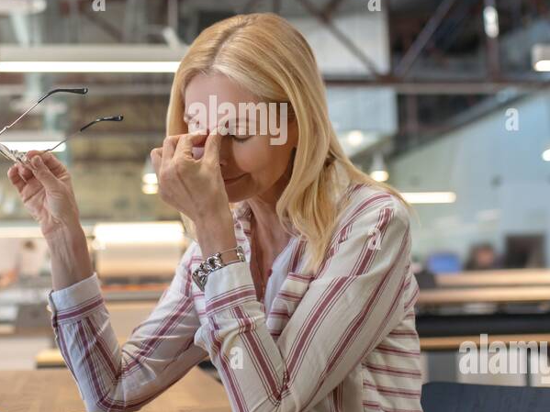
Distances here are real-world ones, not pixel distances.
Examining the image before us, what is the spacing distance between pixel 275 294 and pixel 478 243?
36.8ft

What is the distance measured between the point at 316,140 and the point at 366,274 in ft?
0.82

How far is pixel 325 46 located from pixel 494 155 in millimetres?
2672

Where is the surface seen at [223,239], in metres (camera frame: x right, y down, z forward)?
(-0.07, 0.05, 1.31)

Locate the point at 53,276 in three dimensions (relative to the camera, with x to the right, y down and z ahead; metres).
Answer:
(-0.37, 0.12, 1.57)

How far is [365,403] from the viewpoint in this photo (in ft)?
4.48

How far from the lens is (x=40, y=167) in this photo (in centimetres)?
149

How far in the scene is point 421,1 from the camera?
13.0 metres

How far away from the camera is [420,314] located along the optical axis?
15.3 ft

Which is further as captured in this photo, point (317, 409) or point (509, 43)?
point (509, 43)

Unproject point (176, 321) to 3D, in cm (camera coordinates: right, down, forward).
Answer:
(-17, 20, 164)

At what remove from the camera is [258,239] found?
1600mm

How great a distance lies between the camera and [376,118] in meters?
12.9

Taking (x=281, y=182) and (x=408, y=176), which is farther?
(x=408, y=176)

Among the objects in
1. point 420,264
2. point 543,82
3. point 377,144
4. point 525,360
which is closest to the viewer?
point 525,360

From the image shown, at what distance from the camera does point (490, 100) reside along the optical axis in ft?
42.1

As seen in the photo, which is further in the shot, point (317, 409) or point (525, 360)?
point (525, 360)

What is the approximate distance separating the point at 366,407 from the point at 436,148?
1267cm

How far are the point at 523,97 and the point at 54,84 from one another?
19.5 feet

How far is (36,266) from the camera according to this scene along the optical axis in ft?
23.9

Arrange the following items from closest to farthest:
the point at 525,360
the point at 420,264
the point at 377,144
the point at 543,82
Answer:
1. the point at 525,360
2. the point at 420,264
3. the point at 543,82
4. the point at 377,144

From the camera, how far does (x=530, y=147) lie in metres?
12.1

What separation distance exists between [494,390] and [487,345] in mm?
2789
